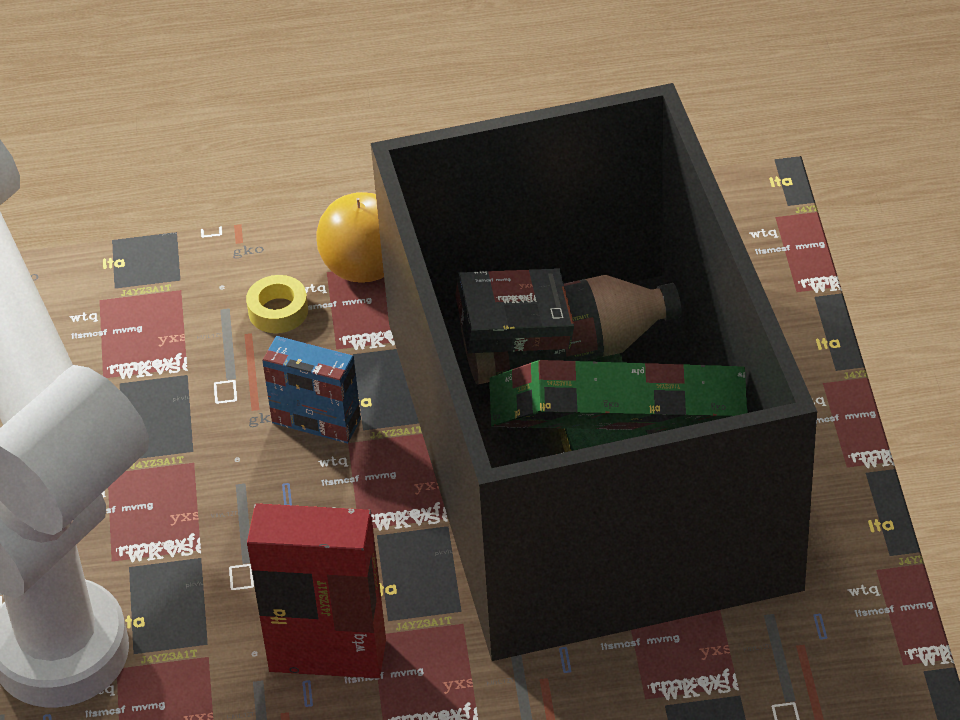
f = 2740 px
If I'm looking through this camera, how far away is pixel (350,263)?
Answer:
Roughly 241 cm
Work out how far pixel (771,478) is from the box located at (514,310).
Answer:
Roughly 28 cm
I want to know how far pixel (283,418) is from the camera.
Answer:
Roughly 234 cm
